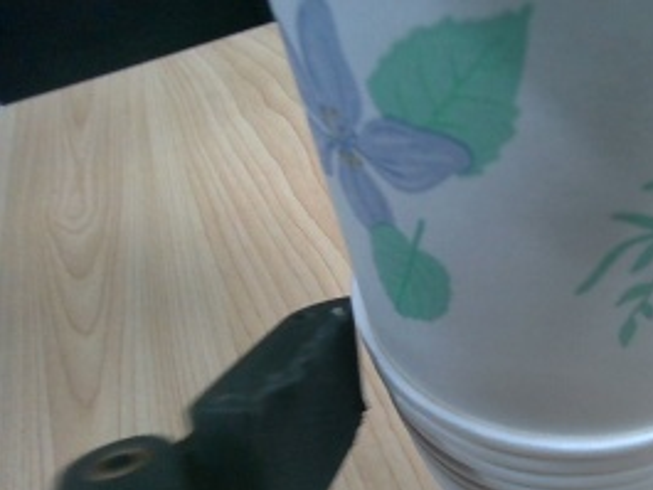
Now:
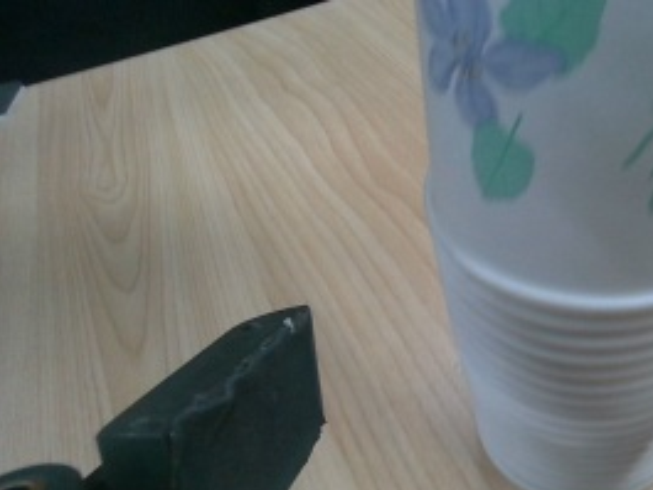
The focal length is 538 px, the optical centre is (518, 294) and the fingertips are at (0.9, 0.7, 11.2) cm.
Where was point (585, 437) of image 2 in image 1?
out of view
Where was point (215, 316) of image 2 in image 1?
[176, 364]
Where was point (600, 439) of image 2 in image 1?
out of view
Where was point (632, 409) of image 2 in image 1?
out of view
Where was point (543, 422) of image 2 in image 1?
out of view
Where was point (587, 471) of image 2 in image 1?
out of view
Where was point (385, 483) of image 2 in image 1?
out of view
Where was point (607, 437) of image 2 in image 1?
out of view
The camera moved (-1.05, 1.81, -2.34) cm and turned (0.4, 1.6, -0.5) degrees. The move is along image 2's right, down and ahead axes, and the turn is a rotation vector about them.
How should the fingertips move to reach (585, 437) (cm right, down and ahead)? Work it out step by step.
Same point in image 1: out of view, so can't triangulate
Depth by eye ~ 12.8 cm
Right of the camera = (x - centre x) * depth / focal length = (585 - 518) * 12.8 / 538 = 1.6 cm
Down from the camera = (y - centre y) * depth / focal length = (437 - 294) * 12.8 / 538 = 3.4 cm
From the fingertips = (right, down, depth) - fingertips = (1.6, 3.4, 12.8) - (0.9, 0.7, 11.2) = (0.7, 2.7, 1.6) cm
Between the fingers? no
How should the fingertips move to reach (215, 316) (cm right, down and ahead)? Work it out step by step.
Same point in image 1: (176, 364)
Lens distortion: small
Without the rotation = (176, 364) rotated by (-0.4, -1.6, 0.5) degrees = (154, 366)
Shift in x = 154 - 215 = -61 px
Pixels from centre = 154 - 518 = -364 px
Depth = (focal length * move right - pixels from centre * move ahead) / shift = (538 * (-1.05) - (-364) * (-2.34)) / (-61) = (-564.9 - 851.76) / (-61) = -1416.66 / (-61) = 23.2 cm
Right of the camera ~ -13.2 cm
Down from the camera ~ 0.9 cm
From the fingertips = (right, down, depth) - fingertips = (-13.2, 0.9, 23.2) - (0.9, 0.7, 11.2) = (-14.1, 0.2, 12.0) cm
Between the fingers? no
